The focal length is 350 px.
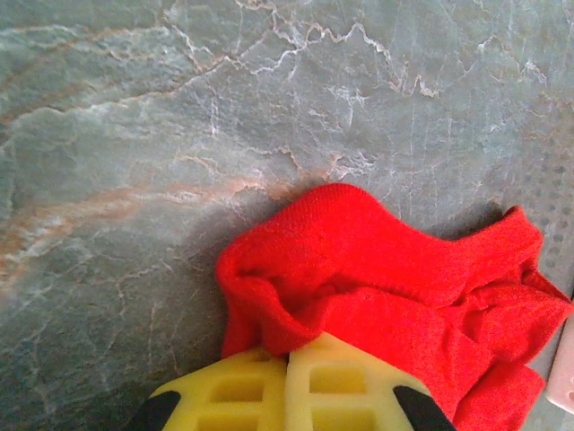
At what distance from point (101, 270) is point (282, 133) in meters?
0.05

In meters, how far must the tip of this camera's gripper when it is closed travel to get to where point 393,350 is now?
0.04

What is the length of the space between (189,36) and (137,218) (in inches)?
1.46

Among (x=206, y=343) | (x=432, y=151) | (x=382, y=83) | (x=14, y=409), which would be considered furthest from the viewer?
(x=432, y=151)

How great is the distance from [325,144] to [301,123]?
0.01 metres

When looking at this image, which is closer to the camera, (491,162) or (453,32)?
(453,32)

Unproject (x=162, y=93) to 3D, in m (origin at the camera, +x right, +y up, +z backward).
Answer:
(-0.023, 0.024, -0.067)

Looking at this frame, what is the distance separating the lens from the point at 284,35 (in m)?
0.08

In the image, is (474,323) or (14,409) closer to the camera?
(14,409)

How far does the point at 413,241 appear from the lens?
0.363 feet

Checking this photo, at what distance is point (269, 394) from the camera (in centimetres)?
6.3

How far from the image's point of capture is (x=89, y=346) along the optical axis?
2.68 inches

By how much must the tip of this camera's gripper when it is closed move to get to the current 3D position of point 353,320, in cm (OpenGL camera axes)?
(1.8, 0.6, -0.3)

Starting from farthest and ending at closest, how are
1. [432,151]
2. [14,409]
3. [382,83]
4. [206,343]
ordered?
1. [432,151]
2. [382,83]
3. [206,343]
4. [14,409]

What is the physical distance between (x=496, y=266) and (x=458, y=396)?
0.186 feet

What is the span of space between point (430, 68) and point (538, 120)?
0.398 ft

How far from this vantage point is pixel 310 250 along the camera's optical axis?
0.276 ft

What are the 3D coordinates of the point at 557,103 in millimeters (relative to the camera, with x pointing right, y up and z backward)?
(167, 68, -212)

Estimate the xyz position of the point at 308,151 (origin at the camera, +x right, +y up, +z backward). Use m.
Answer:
(0.007, 0.017, -0.094)

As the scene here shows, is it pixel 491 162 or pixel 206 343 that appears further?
pixel 491 162

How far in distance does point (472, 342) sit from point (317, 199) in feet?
0.34

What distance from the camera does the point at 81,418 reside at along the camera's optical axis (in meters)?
0.07

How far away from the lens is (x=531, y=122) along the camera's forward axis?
0.19m

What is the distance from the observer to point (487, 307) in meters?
0.15

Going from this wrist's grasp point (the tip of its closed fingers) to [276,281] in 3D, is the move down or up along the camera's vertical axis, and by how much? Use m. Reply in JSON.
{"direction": "up", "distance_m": 0.019}

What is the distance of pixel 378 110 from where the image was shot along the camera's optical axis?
108 mm

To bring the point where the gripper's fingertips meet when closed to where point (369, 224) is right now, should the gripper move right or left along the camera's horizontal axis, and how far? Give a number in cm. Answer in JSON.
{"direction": "right", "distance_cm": 2.3}
